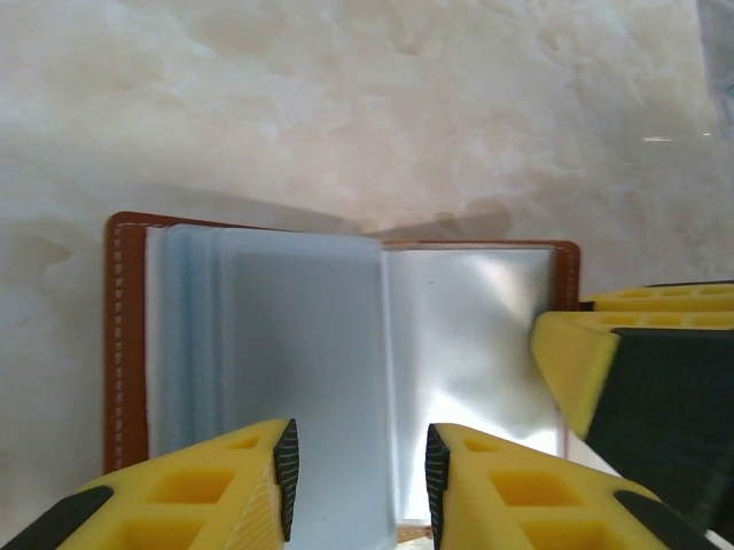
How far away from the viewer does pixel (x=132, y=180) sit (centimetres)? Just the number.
12.9

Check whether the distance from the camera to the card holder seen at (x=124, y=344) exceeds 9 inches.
No

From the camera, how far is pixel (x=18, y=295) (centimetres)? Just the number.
11.4

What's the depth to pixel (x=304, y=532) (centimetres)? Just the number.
12.3

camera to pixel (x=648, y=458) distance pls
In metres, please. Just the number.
0.120

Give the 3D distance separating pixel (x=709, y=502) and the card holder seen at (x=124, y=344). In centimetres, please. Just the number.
15.4

